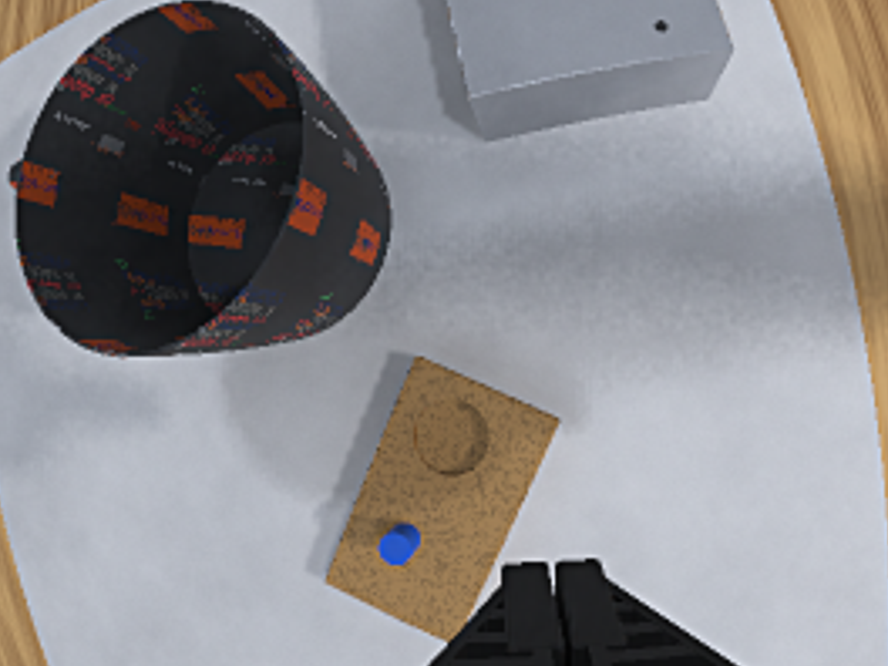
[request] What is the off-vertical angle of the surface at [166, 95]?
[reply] Approximately 3 deg.
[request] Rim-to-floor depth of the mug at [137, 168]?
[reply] Approximately 0.089m.
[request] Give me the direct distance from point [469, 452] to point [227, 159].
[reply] Approximately 0.148m.
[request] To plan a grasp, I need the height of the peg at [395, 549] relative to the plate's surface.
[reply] Approximately 0.014m.
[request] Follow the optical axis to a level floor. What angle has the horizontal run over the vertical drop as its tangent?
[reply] Approximately 11 deg.
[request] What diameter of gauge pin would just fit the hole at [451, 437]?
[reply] Approximately 0.026m.
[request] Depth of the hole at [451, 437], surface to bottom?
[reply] Approximately 0.005m.
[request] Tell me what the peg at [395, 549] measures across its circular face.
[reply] Approximately 0.011m.
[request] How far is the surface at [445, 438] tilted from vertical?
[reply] Approximately 90 deg.
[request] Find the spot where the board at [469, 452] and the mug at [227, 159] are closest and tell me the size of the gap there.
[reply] Approximately 0.029m.
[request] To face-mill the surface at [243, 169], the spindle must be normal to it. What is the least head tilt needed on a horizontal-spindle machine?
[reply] Approximately 89 deg.
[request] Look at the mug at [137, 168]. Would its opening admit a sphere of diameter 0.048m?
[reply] Yes.
